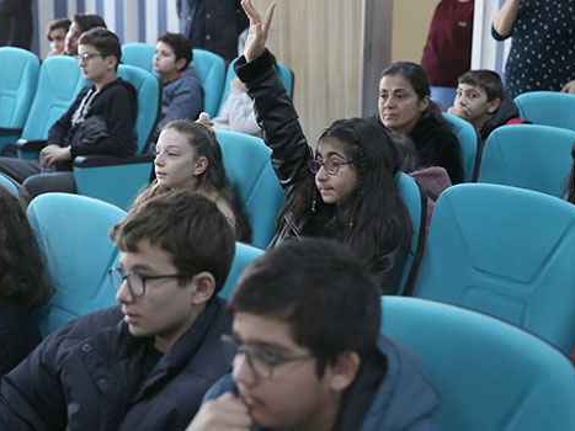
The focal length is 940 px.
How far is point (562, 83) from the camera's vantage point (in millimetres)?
4371

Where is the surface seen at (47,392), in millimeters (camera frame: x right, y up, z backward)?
(-434, -319, -1690)

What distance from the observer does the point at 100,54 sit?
4478 mm

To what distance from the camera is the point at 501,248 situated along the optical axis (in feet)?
7.22

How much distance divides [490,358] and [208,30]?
5.12 m

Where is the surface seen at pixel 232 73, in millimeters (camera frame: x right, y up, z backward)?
(-308, 791, -5206)

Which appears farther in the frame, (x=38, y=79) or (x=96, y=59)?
(x=38, y=79)

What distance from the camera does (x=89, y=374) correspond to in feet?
5.30

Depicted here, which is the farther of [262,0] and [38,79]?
[262,0]

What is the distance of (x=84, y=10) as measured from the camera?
8182 millimetres

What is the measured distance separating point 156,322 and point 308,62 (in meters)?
4.85

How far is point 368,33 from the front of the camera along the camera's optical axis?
19.7 feet

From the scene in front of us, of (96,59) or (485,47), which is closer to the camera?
(96,59)

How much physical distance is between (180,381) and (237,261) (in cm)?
30

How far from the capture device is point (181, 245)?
1610mm

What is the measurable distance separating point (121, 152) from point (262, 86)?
1.61 metres

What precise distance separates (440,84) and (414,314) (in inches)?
177

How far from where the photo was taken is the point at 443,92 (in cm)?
564

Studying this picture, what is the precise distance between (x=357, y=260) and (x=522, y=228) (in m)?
0.98

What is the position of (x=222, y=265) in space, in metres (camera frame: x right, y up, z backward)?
(-0.12, -0.09, -1.65)

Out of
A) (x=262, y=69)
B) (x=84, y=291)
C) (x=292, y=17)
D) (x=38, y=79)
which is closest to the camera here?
(x=84, y=291)

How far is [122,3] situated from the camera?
771 cm

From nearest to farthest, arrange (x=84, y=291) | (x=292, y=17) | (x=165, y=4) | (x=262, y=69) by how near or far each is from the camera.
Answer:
(x=84, y=291)
(x=262, y=69)
(x=292, y=17)
(x=165, y=4)
